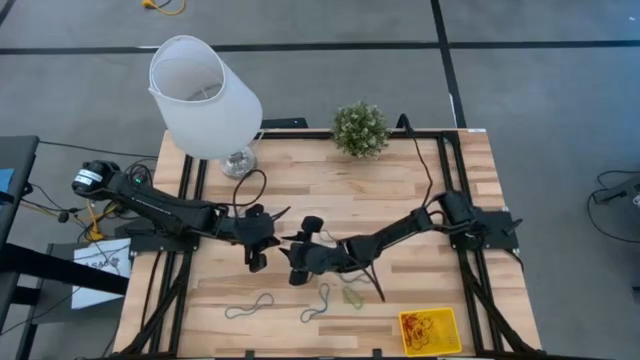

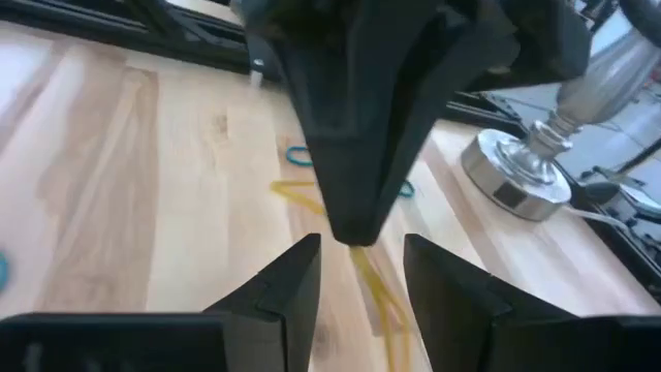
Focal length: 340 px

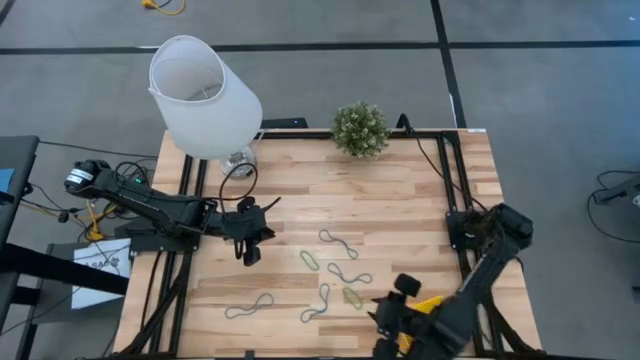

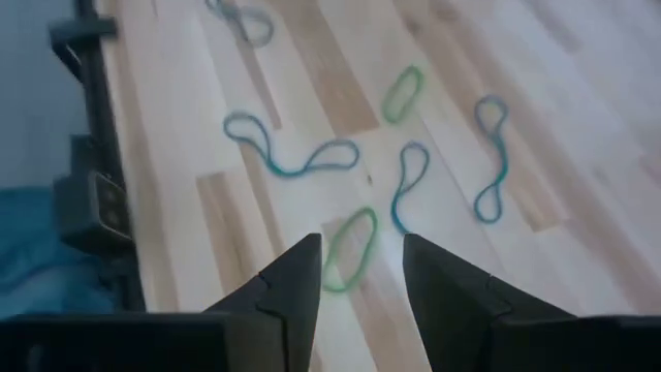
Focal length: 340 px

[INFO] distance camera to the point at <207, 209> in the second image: 231 mm
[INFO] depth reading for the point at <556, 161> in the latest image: 331 mm
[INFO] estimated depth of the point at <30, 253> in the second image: 172 mm
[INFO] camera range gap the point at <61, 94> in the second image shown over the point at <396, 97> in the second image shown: 151 mm
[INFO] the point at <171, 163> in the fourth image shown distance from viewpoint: 288 mm
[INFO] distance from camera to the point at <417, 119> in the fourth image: 335 mm
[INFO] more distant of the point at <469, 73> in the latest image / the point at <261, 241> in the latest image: the point at <469, 73> in the latest image
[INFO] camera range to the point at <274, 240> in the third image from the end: 233 mm
